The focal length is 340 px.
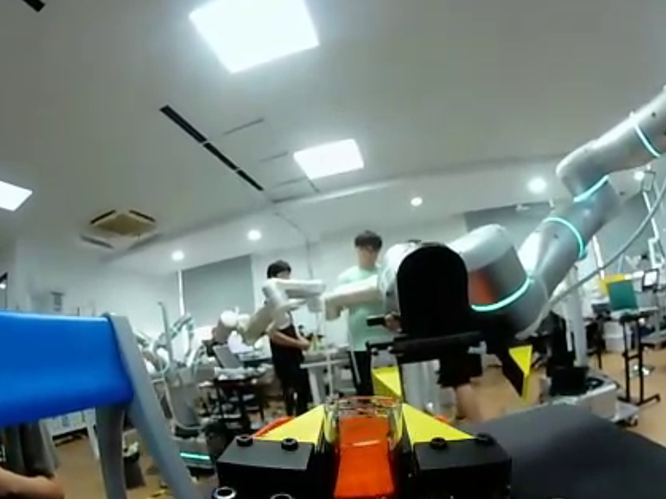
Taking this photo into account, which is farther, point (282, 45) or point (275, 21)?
point (282, 45)

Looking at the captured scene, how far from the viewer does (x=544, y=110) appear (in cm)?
257.0

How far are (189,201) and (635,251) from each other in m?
7.04

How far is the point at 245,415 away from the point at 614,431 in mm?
2534

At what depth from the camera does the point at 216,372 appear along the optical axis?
2097 mm

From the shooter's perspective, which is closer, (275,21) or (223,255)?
(275,21)

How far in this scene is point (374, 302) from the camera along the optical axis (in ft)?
6.30

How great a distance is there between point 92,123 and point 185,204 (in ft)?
5.74

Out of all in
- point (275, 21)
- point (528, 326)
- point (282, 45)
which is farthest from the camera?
point (282, 45)

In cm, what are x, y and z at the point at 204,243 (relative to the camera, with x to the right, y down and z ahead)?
(-193.5, -11.1, 482.6)

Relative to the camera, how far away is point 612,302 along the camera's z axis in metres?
1.89

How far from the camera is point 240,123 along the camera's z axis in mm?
2464

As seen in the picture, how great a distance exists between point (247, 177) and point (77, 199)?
6.289 feet

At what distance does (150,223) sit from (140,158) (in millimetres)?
1518

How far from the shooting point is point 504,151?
3422 millimetres

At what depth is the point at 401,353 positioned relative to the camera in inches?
10.86

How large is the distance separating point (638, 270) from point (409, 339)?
5.89 meters

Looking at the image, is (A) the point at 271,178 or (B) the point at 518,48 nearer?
(B) the point at 518,48

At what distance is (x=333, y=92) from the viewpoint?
231.3cm

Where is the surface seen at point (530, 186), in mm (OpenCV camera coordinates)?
(2827, -979, 4259)

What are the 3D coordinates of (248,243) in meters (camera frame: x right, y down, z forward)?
(-1.332, -0.101, 5.238)

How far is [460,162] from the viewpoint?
3.66 meters

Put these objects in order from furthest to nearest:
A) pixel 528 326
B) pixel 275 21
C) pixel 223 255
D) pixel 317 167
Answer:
pixel 223 255 → pixel 317 167 → pixel 275 21 → pixel 528 326
